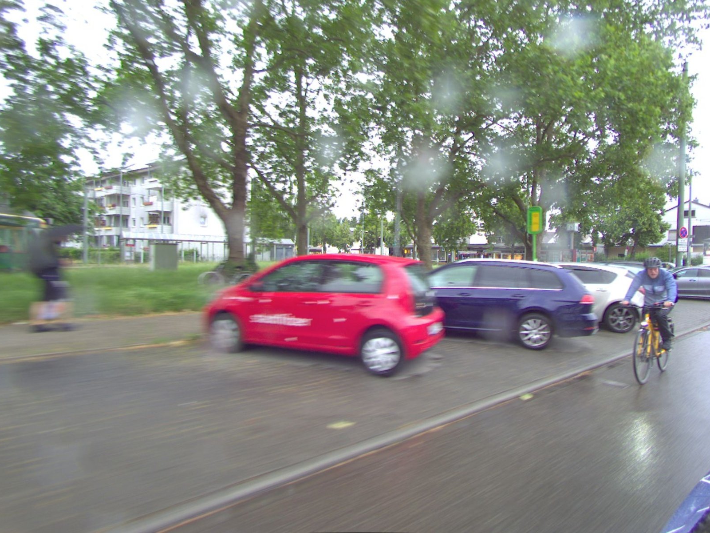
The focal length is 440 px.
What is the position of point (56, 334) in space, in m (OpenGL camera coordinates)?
(-4.69, -1.02, -7.01)

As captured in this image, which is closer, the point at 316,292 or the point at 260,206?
the point at 316,292

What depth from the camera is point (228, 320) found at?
645 cm

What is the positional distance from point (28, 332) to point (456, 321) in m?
7.05

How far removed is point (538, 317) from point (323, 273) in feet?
13.1

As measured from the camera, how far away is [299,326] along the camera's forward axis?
19.5 feet

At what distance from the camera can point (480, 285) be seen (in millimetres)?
7809

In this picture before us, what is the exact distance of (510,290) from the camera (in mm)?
7655

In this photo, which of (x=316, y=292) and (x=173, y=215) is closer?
(x=316, y=292)

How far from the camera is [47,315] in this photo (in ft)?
24.2

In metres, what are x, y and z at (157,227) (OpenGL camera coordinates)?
(-23.29, 4.46, -52.29)

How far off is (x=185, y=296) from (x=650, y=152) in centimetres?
2363

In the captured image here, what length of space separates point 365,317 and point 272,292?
4.64ft

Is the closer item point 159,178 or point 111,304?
point 111,304

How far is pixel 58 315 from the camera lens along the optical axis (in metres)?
7.24

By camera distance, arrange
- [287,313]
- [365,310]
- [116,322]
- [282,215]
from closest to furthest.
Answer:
1. [365,310]
2. [287,313]
3. [116,322]
4. [282,215]

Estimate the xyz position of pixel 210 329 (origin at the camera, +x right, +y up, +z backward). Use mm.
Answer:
(-2150, -905, -6613)

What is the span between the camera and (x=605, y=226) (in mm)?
55826

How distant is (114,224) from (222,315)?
209 ft

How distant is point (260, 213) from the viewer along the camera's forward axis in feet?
76.2

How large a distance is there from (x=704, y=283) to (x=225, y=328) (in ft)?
66.4

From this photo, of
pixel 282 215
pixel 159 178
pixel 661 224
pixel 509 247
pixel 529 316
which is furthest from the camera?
pixel 509 247

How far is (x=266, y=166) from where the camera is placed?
20139mm
